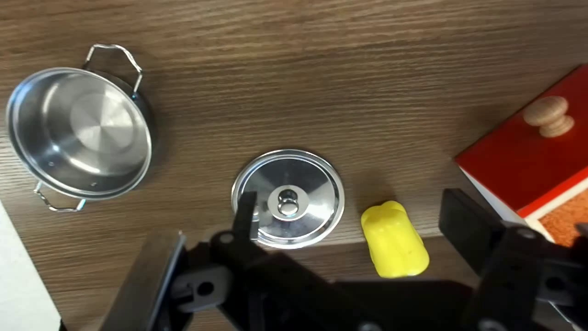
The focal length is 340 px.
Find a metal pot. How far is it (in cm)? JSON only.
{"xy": [80, 120], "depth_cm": 27.0}
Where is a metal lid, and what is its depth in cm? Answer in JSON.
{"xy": [295, 180], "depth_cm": 29.2}
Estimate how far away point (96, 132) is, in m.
0.275
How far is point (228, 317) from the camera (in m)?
0.110
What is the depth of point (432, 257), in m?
0.328
